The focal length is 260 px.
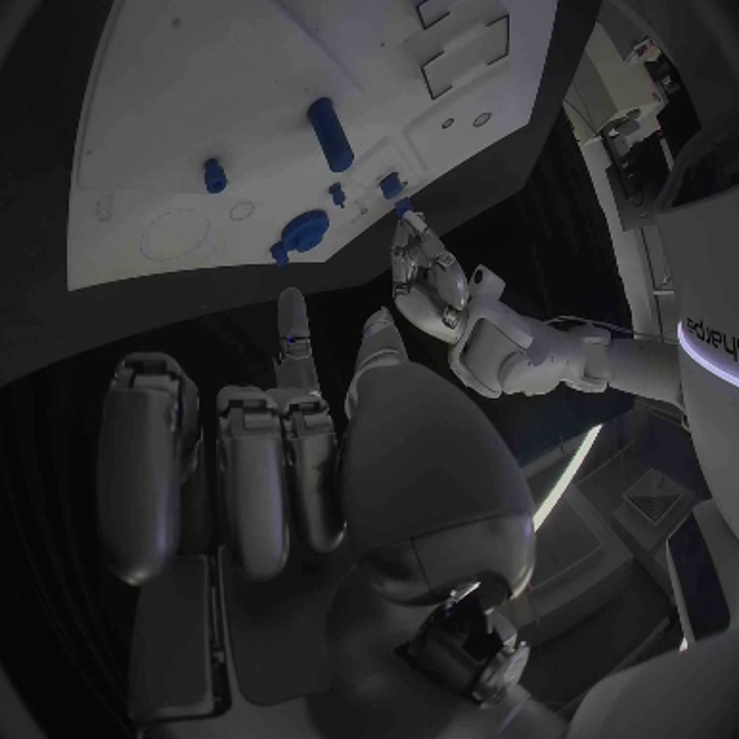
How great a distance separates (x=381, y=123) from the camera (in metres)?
0.182

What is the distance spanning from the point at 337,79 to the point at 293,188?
0.112 meters

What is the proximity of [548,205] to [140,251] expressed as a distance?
1663mm

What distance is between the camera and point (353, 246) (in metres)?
0.457

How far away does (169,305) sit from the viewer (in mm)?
265

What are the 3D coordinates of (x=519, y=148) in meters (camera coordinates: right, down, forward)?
(0.262, -0.297, 0.335)

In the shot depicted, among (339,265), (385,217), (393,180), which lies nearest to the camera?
(393,180)

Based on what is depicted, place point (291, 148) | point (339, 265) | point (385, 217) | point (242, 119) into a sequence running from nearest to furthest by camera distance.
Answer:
point (242, 119) → point (291, 148) → point (385, 217) → point (339, 265)

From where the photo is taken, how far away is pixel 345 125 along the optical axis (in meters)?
0.150

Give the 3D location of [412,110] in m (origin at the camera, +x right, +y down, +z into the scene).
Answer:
(0.041, -0.180, 0.178)

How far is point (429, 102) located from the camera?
0.579 feet

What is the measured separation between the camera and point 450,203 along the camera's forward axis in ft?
1.602

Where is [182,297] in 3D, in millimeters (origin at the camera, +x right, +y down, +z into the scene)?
(-240, -74, 272)

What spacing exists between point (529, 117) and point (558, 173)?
1.302 m

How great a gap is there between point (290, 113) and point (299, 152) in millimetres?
36

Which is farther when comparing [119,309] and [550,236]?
[550,236]

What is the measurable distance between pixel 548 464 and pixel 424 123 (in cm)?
243.3

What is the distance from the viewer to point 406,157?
0.245m

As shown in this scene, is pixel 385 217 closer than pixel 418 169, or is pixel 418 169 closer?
pixel 418 169

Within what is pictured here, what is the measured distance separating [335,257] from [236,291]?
19.9 centimetres

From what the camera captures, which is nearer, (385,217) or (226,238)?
(226,238)

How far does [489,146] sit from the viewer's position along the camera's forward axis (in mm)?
297

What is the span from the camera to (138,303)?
0.700 feet
